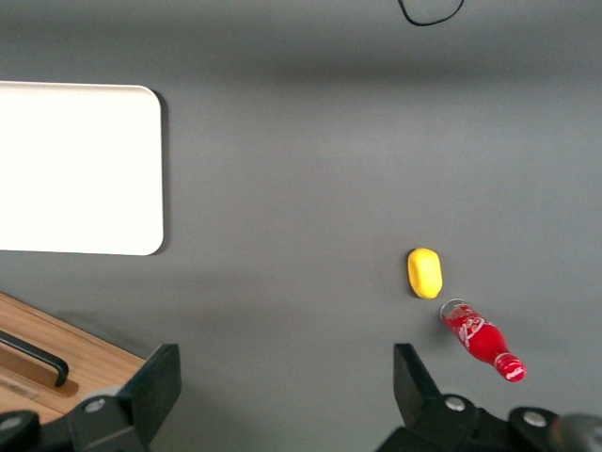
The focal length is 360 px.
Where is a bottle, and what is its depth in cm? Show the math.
Position in the image: (480, 336)
Endpoints: (471, 353), (496, 327)
Apparent size = sqrt((496 - 471)**2 + (353 - 327)**2) = 36 px
Real size ~ 5.0 cm
Depth = focal length * real size / apparent size = 360 * 5.0 / 36 = 50.0 cm
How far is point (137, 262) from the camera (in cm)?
59.2
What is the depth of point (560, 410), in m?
0.630
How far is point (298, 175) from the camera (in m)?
0.572
